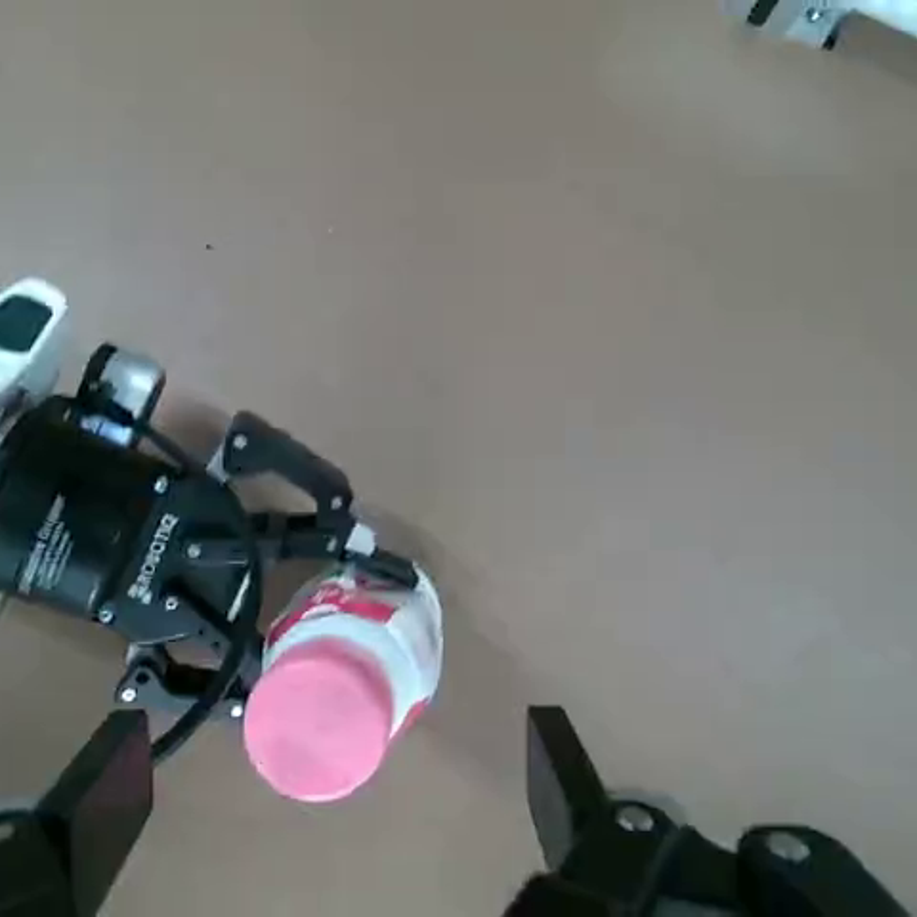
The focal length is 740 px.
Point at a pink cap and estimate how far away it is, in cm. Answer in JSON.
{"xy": [319, 707], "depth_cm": 22.5}
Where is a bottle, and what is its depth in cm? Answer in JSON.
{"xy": [350, 677], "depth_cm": 22.6}
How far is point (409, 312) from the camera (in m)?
0.421
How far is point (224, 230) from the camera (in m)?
0.431
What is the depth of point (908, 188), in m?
0.414
